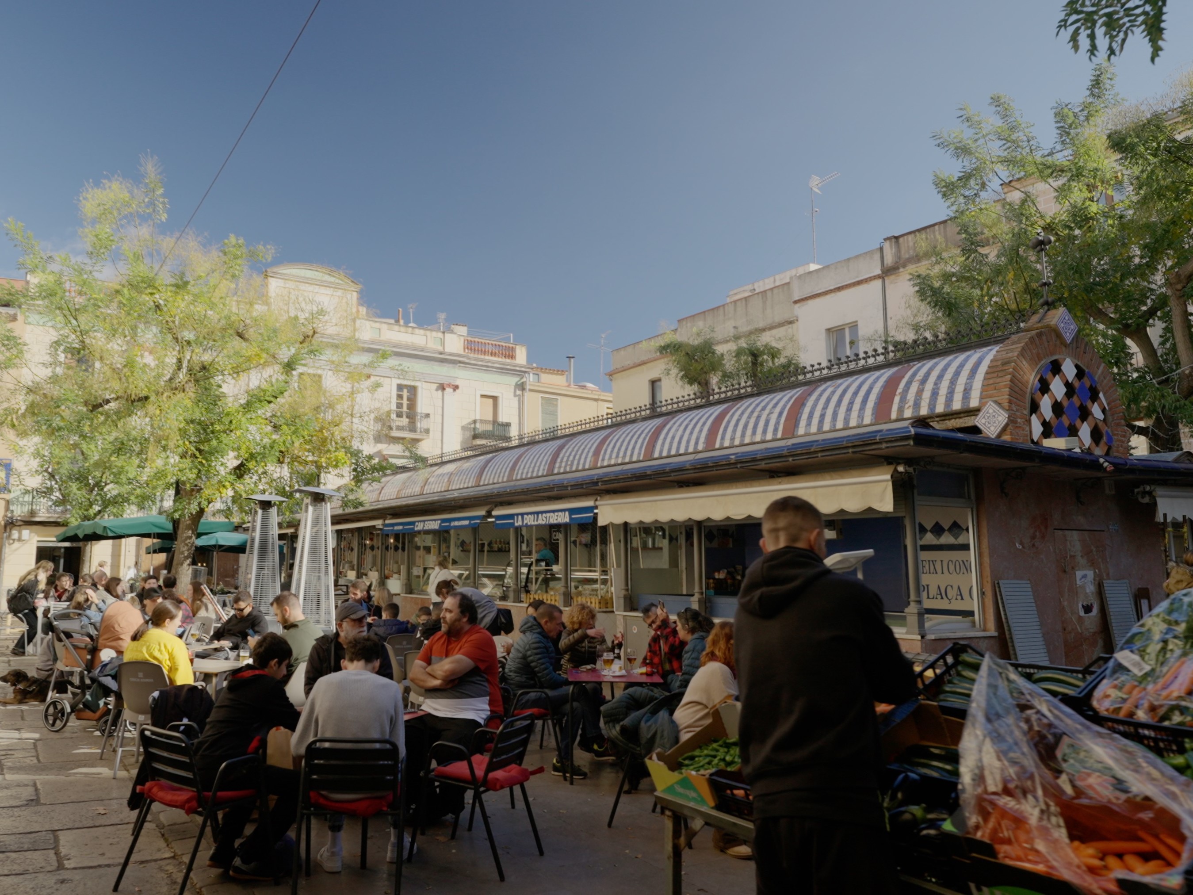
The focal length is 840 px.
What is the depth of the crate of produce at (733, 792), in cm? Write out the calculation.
Opposite edges: (710, 773), (752, 820)
True size ~ 23.3 cm
Size in the image = sqrt((752 - 710)**2 + (820 - 773)**2) = 63 px
Depth = focal length * true size / size in the image = 840 * 23.3 / 63 = 310.7 cm
